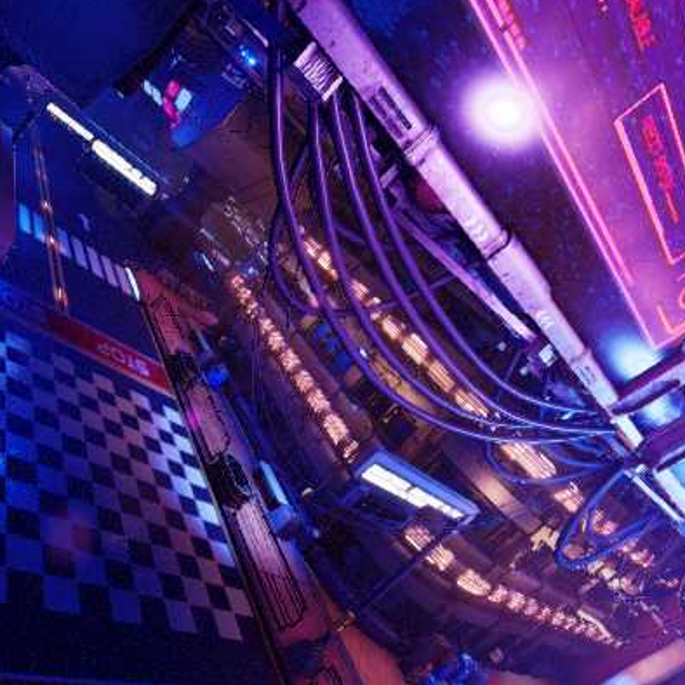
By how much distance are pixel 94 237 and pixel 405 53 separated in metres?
35.6

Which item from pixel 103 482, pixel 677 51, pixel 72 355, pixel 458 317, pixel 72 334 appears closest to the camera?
pixel 677 51

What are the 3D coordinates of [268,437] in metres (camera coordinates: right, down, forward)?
(-3.82, 4.77, 27.44)

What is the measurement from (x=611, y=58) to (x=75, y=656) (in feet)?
44.0

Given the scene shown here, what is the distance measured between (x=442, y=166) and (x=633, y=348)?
413 centimetres

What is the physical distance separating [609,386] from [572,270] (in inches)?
85.6

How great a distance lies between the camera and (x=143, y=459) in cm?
1897

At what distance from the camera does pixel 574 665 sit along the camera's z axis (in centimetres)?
3663

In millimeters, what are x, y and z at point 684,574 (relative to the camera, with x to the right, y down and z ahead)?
(11906, 8305, 21645)

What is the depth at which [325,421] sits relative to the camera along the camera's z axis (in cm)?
2394

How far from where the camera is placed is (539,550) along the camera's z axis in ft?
76.5

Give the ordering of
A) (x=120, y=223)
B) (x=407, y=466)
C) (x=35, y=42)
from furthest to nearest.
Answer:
1. (x=120, y=223)
2. (x=35, y=42)
3. (x=407, y=466)

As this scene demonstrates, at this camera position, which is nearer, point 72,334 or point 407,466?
point 407,466

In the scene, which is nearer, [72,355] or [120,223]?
[72,355]

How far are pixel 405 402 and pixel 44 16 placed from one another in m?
17.4

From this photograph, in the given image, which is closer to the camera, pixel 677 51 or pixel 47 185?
pixel 677 51

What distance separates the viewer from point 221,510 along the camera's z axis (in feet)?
66.9

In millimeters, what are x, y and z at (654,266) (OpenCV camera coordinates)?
(3100, -756, 6202)

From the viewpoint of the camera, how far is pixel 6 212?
6571 mm

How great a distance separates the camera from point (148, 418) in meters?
21.6

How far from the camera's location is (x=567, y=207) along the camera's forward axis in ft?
17.1

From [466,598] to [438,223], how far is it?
19.9 meters

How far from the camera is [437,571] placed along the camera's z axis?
2164cm
